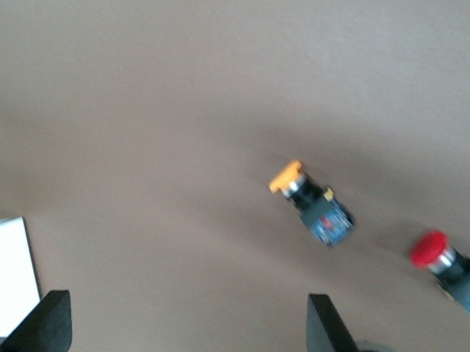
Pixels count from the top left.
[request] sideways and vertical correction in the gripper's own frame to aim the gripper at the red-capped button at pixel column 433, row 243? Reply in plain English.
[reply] Aligning the claw with the red-capped button at pixel column 433, row 243 in the end effector's frame takes 0.20 meters to the right and 0.04 meters down.
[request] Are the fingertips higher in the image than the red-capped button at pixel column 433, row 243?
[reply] No.
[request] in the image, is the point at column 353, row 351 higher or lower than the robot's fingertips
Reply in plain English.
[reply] In the image, the point at column 353, row 351 appears lower than the robot's fingertips.
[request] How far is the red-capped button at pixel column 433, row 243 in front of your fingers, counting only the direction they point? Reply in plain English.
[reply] The forward distance from the fingertips along the gripper's pointing direction to the red-capped button at pixel column 433, row 243 is 0.18 meters.
